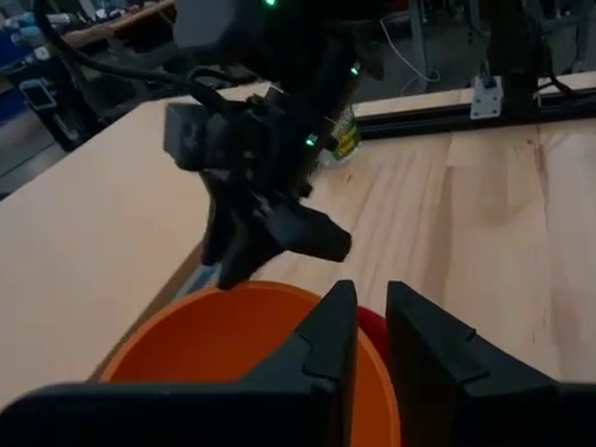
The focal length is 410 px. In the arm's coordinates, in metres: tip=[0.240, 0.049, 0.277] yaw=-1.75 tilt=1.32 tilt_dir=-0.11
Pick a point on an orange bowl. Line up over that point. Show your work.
Orange bowl: at (203, 341)
Spot straight below the gripper: below the image
Error right in the image ~ -0.175 m
Error up in the image ~ 0.150 m
Image right, in the arm's axes = (cos(yaw), sin(yaw)) = (cos(-1.75), sin(-1.75)) = (-0.178, -0.984)
Image up, in the arm's axes = (-sin(yaw), cos(yaw)) = (0.984, -0.178)
Move = error right * image right + error up * image up = -0.175 * (-0.178, -0.984) + 0.150 * (0.984, -0.178) = (0.179, 0.145) m
New position = tip + move = (0.240, 0.049) + (0.179, 0.145) = (0.419, 0.194) m
Distance to move = sqrt(0.179**2 + 0.145**2) = 0.230 m
Already lined up (within 0.02 m)? 0.230 >= 0.02, so no
